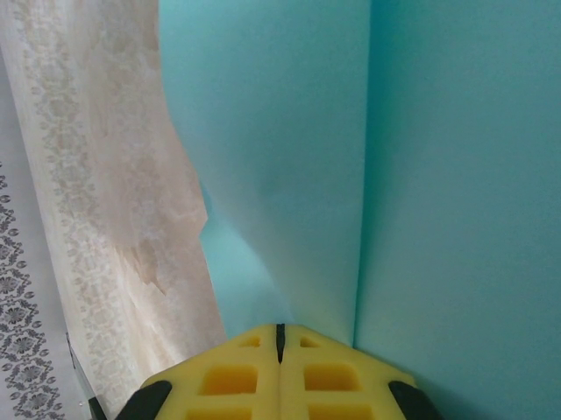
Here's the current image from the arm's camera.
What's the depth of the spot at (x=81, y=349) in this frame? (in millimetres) Around 514 mm.
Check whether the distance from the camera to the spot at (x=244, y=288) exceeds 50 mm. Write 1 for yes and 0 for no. 1
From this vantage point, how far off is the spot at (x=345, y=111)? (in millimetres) 67 mm or so.
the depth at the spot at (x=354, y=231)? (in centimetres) 7.3 cm.
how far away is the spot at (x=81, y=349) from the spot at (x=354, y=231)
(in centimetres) It's about 57.8 cm.
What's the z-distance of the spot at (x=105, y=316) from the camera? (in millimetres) 308 mm.
